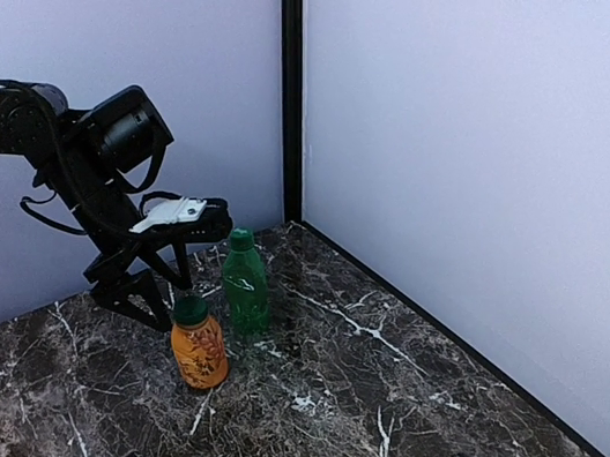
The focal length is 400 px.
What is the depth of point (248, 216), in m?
0.842
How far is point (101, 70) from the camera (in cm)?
51.9
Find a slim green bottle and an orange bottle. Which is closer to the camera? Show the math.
Slim green bottle: pixel (246, 290), depth ≈ 51.5 cm
Orange bottle: pixel (200, 352), depth ≈ 44.6 cm
Comparison: 44.6 < 51.5
Answer: orange bottle
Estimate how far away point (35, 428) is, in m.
0.412
